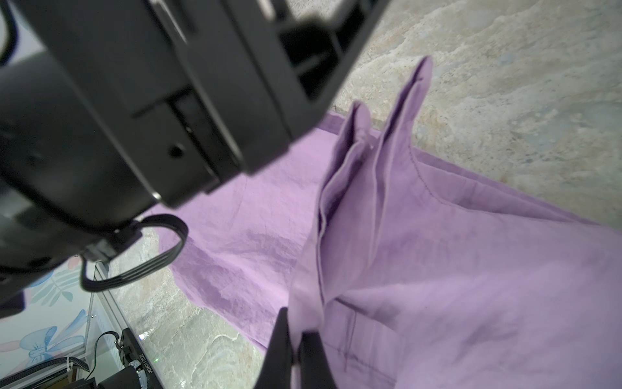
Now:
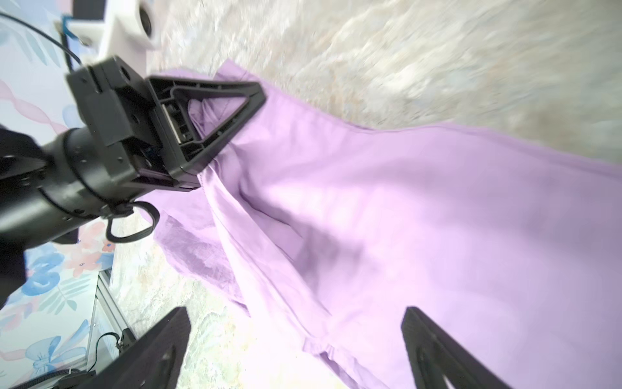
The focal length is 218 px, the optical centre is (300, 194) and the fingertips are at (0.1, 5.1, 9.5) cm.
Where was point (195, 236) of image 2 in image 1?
[208, 257]
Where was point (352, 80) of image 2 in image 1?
[431, 95]
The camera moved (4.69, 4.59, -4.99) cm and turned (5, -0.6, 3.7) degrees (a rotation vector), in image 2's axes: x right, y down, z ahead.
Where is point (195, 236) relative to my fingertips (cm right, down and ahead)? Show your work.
Same point in image 1: (208, 257)
Lens distortion: small
Without the rotation = (208, 257) rotated by (-5, 0.6, -3.7) degrees = (213, 284)
Shift in y = 284 - 236 = 48 px
Pixels from centre = 284 - 194 = 90 px
Depth = (focal length × move down - pixels from centre × move ahead) / shift = (218 × 4.59 - 90 × (-4.99)) / 48 = (1000.62 - (-449.1)) / 48 = 1449.72 / 48 = 30.2 cm
Right of the camera ≈ -14.5 cm
Down from the camera ≈ 5.4 cm
From the fingertips = (right, down, depth) - fingertips = (-14.5, 5.4, 30.2) - (0.1, 5.1, 9.5) = (-14.6, 0.3, 20.7) cm
Between the fingers? no
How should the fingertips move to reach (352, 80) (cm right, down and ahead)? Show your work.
Same point in image 1: (431, 95)
Lens distortion: small
Without the rotation = (431, 95) rotated by (-5, 0.6, -3.7) degrees = (423, 109)
Shift in x = 423 - 352 = 71 px
Pixels from centre = 423 - 300 = 123 px
Depth = (focal length × move right - pixels from centre × move ahead) / shift = (218 × 4.69 - 123 × (-4.99)) / 71 = (1022.42 - (-613.77)) / 71 = 1636.19 / 71 = 23.0 cm
Right of the camera ≈ 5.5 cm
Down from the camera ≈ -11.2 cm
From the fingertips = (right, down, depth) - fingertips = (5.5, -11.2, 23.0) - (0.1, 5.1, 9.5) = (5.4, -16.3, 13.5) cm
Between the fingers? no
